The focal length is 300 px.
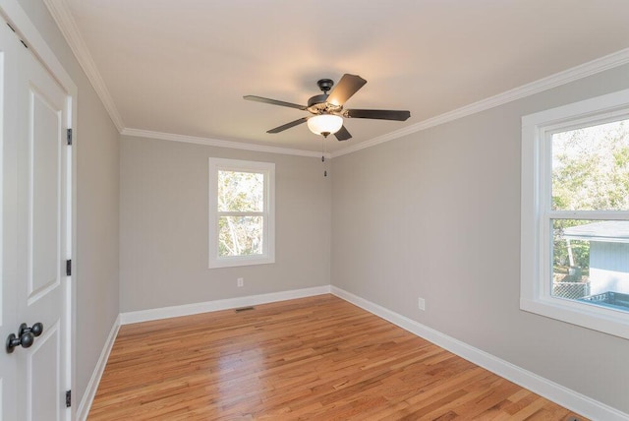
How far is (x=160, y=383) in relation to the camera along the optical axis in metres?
2.46

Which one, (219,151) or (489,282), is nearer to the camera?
(489,282)

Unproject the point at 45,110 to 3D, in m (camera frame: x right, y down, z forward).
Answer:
(-1.29, -0.48, 1.43)

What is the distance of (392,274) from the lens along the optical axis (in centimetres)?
387

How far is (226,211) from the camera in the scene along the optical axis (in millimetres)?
4434

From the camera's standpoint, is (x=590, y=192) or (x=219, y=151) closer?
(x=590, y=192)

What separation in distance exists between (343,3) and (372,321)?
3500 millimetres

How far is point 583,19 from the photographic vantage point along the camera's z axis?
1626mm

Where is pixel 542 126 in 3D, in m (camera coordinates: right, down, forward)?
(1.83, -0.68, 2.40)

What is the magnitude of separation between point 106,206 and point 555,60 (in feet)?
12.7

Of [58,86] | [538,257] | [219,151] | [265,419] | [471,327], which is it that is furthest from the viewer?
[219,151]

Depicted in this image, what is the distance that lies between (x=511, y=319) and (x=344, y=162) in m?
3.08

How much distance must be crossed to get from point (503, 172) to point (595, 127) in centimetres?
65

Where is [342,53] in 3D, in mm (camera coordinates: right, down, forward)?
(183, -1025, 1950)

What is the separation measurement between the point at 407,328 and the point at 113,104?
13.0ft

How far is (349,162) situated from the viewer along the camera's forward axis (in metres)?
4.71

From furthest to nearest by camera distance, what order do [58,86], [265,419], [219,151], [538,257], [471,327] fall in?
[219,151] > [471,327] > [538,257] > [265,419] > [58,86]

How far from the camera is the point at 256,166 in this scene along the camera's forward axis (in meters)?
4.58

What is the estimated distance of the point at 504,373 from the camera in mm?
2596

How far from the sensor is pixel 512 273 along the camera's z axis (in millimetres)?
2566

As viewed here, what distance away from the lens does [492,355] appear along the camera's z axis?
106 inches

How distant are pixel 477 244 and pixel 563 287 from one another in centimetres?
71

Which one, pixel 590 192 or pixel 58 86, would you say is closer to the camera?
pixel 58 86
